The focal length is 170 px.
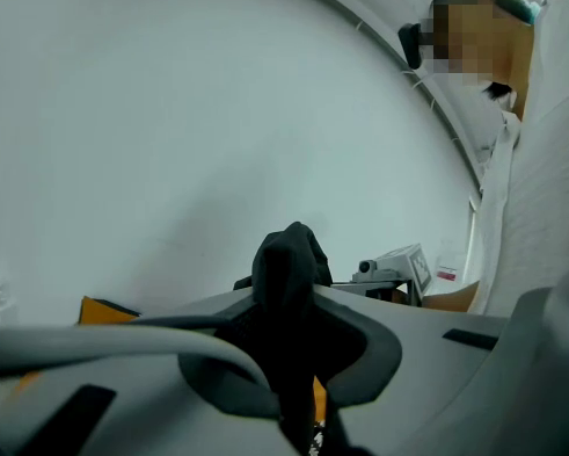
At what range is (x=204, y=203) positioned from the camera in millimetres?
568

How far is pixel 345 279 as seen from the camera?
0.871 meters

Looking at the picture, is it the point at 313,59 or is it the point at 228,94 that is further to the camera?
the point at 313,59

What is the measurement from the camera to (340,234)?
83.8 cm

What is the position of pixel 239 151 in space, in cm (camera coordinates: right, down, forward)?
(-17.1, -28.5, 60.2)

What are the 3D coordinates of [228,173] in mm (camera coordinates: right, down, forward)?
(-203, -195, 595)

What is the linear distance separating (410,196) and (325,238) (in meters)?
0.862

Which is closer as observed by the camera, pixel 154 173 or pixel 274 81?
pixel 154 173

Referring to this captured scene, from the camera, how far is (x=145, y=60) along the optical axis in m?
0.376

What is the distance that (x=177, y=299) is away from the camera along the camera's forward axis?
21.60 inches

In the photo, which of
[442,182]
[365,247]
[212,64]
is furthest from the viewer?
[442,182]

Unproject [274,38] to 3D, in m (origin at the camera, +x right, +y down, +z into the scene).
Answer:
(-0.048, -0.969, 0.591)

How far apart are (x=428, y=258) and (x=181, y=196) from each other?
6.016ft

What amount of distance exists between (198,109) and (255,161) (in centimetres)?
29.9

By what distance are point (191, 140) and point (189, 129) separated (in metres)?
0.046

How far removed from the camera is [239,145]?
1.968 feet

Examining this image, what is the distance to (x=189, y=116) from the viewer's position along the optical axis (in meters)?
0.504

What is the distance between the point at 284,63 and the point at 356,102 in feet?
1.615

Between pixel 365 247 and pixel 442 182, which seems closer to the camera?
pixel 365 247

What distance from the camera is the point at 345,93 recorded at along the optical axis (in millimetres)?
806

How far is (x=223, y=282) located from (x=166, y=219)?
296mm

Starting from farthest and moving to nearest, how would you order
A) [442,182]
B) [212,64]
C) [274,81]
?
1. [442,182]
2. [274,81]
3. [212,64]

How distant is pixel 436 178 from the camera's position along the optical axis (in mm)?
1348
